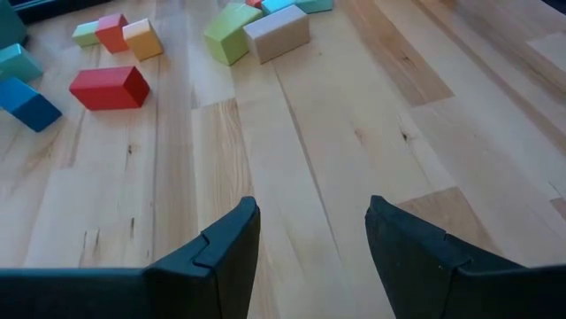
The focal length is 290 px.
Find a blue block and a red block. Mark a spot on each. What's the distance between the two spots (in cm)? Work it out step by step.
Blue block: pixel (26, 105), depth ≈ 27.1 cm
Red block: pixel (109, 89), depth ≈ 26.8 cm
Offset in the image plane ≈ 8.2 cm
Depth offset = 27.1 - 26.8 = 0.3 cm
Straight-line distance = √(offset in the image plane² + depth offset²) = √(8.2² + 0.3²) = 8.2 cm
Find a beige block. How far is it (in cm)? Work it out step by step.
Location: (278, 34)
Edge pixels: (248, 47), (308, 20)
Apparent size = √((308 - 248)² + (47 - 20)²) = 66 px
Real size ≈ 6.5 cm
Distance = focal length · real size / apparent size = 290 · 6.5 / 66 = 28.6 cm
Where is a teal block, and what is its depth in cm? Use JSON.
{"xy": [20, 66], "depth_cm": 33.2}
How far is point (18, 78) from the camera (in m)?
0.336
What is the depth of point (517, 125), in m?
0.209
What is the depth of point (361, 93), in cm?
25.1
